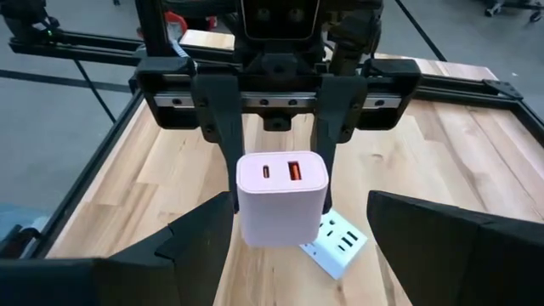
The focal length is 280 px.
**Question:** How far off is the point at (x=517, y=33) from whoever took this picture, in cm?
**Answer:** 292.7 cm

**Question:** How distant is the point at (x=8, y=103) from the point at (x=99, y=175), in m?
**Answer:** 1.693 m

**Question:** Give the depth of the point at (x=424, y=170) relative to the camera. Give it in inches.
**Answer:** 16.8 in

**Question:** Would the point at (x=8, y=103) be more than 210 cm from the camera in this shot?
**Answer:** No

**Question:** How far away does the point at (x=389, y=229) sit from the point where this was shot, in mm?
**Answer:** 93 mm

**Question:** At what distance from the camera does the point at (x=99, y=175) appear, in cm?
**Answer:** 36.0 cm

